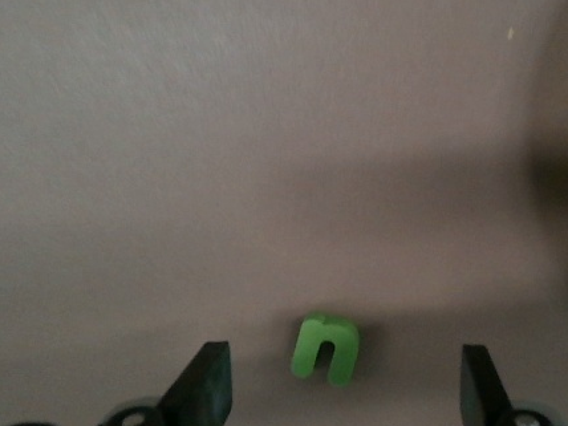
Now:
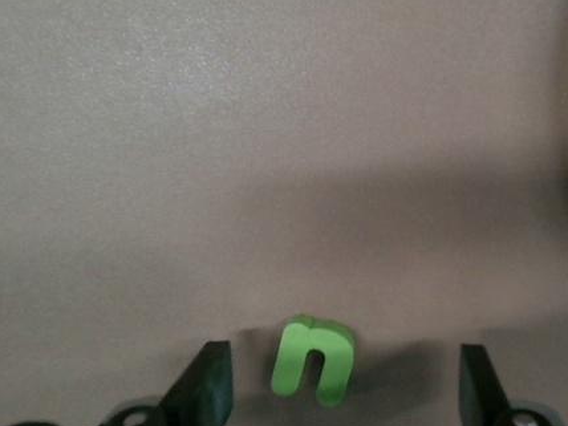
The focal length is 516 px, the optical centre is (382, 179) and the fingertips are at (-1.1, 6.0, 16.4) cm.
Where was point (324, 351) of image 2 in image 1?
[334, 342]
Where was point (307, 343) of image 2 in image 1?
[321, 336]
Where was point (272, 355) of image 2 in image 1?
[291, 343]
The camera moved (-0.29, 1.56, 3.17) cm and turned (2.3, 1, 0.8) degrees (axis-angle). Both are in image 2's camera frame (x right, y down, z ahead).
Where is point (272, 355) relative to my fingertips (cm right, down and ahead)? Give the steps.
Same point in image 1: (291, 343)
Lens distortion: small
With the camera's turn undone = (291, 343) rotated by (-2.3, -1, -0.8) degrees = (283, 368)
Shift in y = 368 - 355 = 13 px
Pixels from centre = 368 - 179 = 189 px
Depth = (focal length * move down - pixels from centre * move ahead) / shift = (516 * 1.56 - 189 * 3.17) / 13 = (804.96 - 599.13) / 13 = 205.83 / 13 = 15.8 cm
Right of the camera = (x - centre x) * depth / focal length = (272 - 382) * 15.8 / 516 = -3.4 cm
Down from the camera = (y - centre y) * depth / focal length = (355 - 179) * 15.8 / 516 = 5.4 cm
From the fingertips = (right, down, depth) - fingertips = (-3.4, 5.4, 15.8) - (-1.1, 6.0, 16.4) = (-2.3, -0.6, -0.6) cm
Between the fingers? maybe
